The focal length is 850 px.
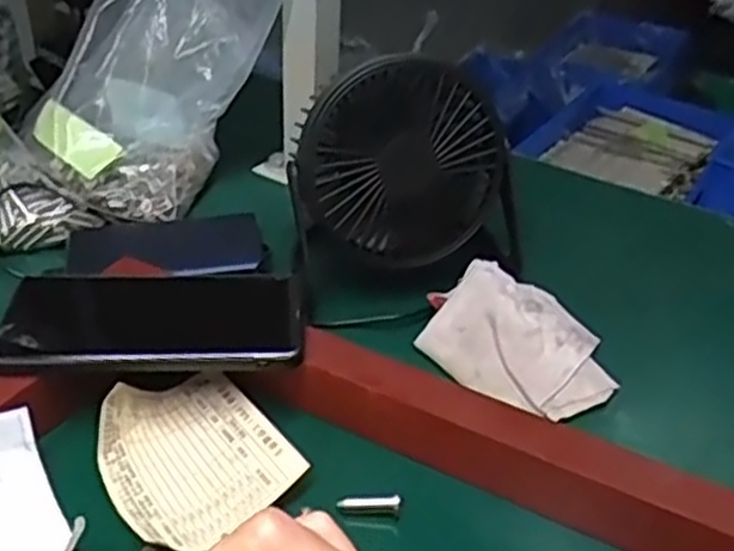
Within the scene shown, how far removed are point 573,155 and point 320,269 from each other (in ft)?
3.769

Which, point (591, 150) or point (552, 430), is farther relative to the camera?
point (591, 150)

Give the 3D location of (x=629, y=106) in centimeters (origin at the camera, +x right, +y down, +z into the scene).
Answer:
(50.3, -32.3, 164.8)

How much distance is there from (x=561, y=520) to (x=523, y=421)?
49 millimetres

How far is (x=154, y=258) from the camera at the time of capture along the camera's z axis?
59.5 cm

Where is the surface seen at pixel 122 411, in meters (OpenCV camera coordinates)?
(-0.127, 0.071, 0.439)

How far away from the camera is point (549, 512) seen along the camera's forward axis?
15.79 inches

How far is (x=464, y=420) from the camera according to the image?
1.336ft

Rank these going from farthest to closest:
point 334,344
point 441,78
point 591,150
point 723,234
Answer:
point 591,150
point 723,234
point 441,78
point 334,344

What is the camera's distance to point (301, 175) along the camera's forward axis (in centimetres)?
50.4

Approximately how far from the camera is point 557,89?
206.5 cm

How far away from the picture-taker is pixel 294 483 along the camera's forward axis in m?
0.408

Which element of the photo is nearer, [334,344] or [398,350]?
[334,344]

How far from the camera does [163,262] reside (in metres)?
0.592

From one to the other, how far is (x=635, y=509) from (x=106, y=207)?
402 mm

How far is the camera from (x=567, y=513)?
39.4 centimetres

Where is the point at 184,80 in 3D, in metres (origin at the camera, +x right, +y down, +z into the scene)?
(-0.137, -0.146, 0.640)

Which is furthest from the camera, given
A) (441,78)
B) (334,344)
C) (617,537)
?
(441,78)

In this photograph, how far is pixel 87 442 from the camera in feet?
1.373

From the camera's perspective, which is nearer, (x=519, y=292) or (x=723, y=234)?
(x=519, y=292)

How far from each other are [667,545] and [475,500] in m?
0.091

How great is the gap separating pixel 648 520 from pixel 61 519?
0.880ft

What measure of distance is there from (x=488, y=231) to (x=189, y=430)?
244 mm
